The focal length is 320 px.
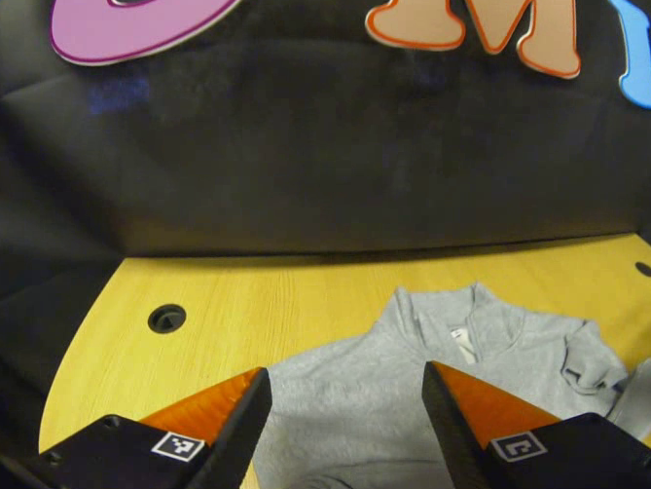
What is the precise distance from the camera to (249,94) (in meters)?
0.28

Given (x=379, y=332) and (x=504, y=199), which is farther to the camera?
(x=504, y=199)

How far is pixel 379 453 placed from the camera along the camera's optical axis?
0.20 meters

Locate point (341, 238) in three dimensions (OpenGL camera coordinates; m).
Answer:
(0.021, 0.010, -0.414)

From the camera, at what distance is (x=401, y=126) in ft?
1.03

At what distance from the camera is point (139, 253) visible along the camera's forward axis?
43.5cm

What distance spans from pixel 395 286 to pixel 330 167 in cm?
18.8

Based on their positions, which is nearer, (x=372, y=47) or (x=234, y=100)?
(x=372, y=47)

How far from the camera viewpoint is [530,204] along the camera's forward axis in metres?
0.38

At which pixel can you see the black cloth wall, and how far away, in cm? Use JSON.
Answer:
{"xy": [312, 164], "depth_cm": 34.3}

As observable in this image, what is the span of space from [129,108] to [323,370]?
0.38 meters

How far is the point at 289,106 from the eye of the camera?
293 mm

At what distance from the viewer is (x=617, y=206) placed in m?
0.39

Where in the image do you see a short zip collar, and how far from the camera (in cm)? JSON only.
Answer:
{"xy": [432, 319], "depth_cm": 31.6}

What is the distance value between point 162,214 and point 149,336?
7.12 inches

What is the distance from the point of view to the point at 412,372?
26.5 cm

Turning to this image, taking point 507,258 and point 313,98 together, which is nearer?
point 313,98

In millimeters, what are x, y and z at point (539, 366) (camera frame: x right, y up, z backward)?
(218, -147, -244)

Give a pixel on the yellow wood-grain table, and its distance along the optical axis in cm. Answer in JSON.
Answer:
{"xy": [312, 310], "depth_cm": 36.0}

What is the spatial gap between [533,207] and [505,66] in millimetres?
238
